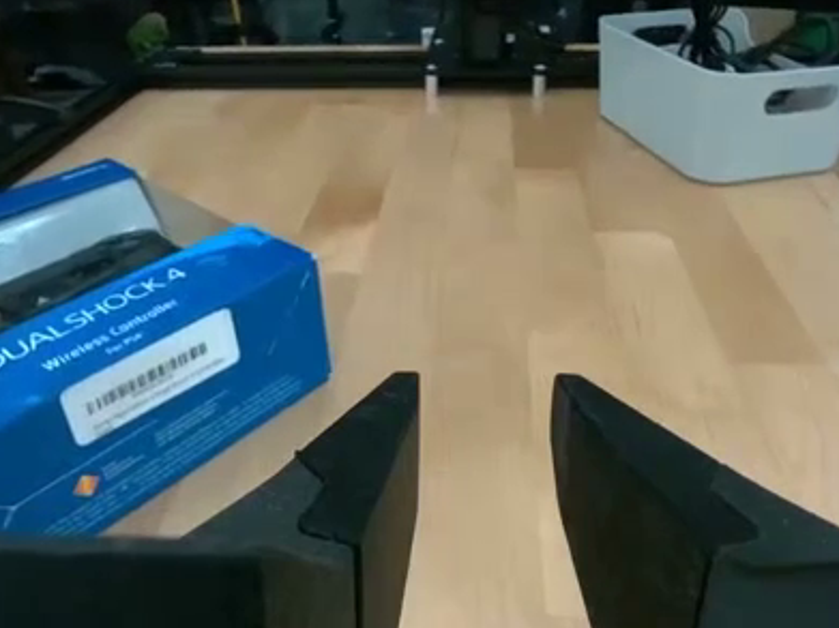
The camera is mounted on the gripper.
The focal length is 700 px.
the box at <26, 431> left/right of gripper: Left
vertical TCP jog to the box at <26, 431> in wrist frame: Down: 6.4 centimetres
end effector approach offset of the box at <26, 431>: 9.5 centimetres
